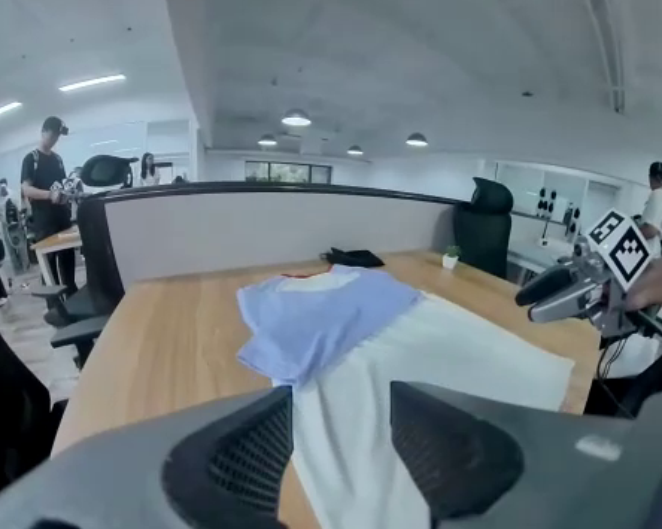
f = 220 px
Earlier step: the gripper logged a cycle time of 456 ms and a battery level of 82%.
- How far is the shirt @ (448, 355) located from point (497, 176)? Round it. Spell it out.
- six hundred seventy-two centimetres
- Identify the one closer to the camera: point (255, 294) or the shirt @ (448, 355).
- the shirt @ (448, 355)
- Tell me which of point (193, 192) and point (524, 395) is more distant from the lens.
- point (193, 192)
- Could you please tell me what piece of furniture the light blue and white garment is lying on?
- The garment is lying on a wooden desk.
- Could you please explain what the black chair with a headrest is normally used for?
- It is normally used for sitting on, usually while working at a desk.
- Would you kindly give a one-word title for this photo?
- Workspace
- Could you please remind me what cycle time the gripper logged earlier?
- 456 ms
